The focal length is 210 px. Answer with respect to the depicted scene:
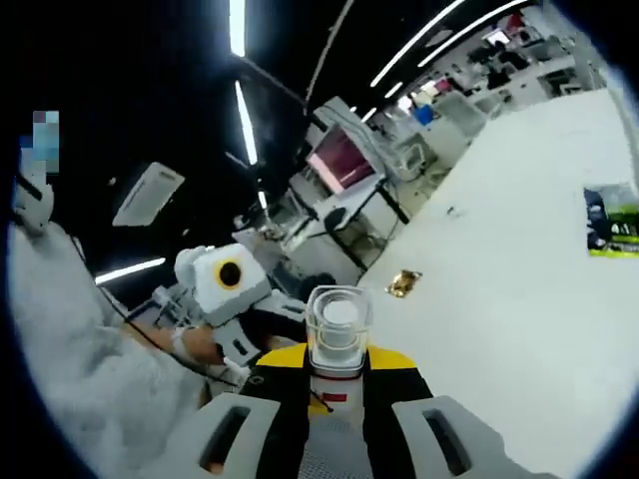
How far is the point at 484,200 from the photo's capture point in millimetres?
368

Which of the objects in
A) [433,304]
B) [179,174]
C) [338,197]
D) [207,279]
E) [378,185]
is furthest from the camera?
[179,174]

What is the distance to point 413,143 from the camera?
103.27 inches

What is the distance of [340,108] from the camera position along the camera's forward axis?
4.07 meters

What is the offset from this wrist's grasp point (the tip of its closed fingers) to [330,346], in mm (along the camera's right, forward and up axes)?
(-12, -39, 12)

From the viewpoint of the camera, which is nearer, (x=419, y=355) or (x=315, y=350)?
(x=315, y=350)

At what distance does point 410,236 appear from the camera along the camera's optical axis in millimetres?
518

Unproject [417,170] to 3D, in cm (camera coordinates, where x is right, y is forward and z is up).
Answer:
(117.0, 258.8, 109.9)

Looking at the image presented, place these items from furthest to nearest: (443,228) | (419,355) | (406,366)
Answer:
(443,228)
(419,355)
(406,366)

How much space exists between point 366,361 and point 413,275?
32.9cm

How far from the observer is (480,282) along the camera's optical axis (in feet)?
0.81

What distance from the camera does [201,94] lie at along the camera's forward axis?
57.45 inches

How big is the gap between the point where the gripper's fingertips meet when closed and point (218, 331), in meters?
0.12

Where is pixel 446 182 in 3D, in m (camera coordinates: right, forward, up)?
(0.372, 0.591, 0.222)

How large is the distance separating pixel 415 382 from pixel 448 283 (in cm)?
27.6

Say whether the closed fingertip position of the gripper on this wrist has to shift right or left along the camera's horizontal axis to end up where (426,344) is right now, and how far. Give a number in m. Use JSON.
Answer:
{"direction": "right", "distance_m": 0.116}

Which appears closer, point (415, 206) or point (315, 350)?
point (315, 350)

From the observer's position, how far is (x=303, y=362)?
8.5cm

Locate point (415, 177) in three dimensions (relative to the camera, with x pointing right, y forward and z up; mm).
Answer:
(1212, 2782, 1064)

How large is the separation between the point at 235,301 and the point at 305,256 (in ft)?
5.27

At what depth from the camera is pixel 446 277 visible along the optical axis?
0.31 m

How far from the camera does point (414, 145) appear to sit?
2.47 m

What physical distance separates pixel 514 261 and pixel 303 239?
5.314 ft

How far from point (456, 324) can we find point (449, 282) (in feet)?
0.28

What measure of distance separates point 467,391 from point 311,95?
475.9 centimetres

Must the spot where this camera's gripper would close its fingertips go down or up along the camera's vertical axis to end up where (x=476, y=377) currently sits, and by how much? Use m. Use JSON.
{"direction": "down", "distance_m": 0.079}

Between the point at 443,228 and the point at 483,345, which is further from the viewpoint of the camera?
the point at 443,228
